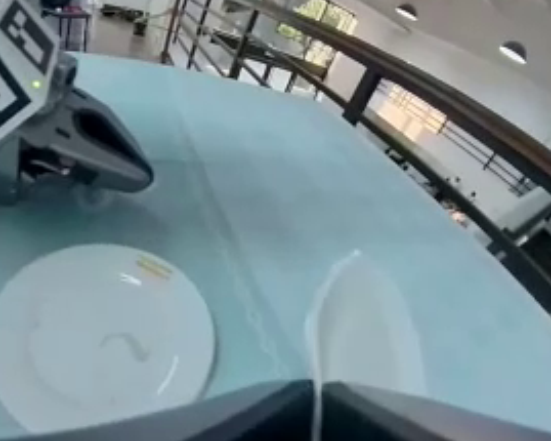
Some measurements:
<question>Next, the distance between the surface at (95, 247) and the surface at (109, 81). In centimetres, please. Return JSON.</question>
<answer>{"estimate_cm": 45.0}</answer>
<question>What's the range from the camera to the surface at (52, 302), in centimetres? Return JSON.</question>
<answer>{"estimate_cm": 20.0}</answer>
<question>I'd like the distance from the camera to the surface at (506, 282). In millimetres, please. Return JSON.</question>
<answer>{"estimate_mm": 490}</answer>
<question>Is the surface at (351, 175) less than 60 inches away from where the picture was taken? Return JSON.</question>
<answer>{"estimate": true}</answer>
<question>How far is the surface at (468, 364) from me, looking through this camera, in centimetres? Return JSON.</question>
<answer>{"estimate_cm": 29.6}</answer>
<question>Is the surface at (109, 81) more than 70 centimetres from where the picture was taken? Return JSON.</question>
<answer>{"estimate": false}</answer>
